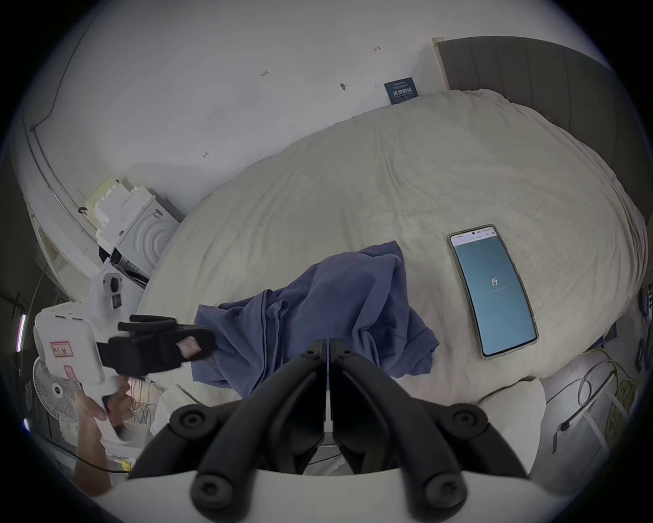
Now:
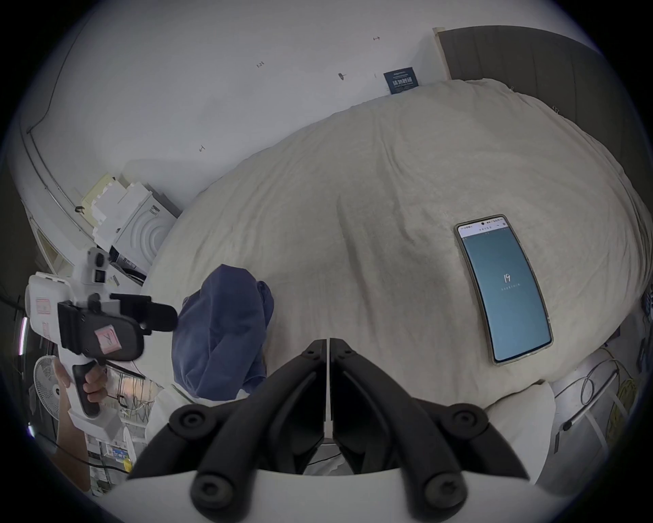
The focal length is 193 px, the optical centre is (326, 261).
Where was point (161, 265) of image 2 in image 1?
[164, 269]
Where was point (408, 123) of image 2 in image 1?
[408, 136]
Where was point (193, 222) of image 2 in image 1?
[197, 228]
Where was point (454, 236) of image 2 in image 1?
[447, 245]
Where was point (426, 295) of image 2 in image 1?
[421, 298]
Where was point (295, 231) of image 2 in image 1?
[301, 239]
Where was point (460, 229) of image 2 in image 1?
[453, 238]
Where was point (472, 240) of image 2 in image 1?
[464, 248]
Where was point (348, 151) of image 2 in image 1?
[351, 162]
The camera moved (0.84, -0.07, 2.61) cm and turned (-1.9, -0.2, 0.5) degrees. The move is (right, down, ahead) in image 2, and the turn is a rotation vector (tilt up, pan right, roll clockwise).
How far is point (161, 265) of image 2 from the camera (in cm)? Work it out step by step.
Same point in image 1: (164, 269)
Lens distortion: too large to triangulate
Estimated depth ≈ 73.0 cm
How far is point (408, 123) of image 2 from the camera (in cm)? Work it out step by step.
Same point in image 1: (408, 136)
Lens distortion: too large to triangulate
Estimated depth ≈ 38.8 cm
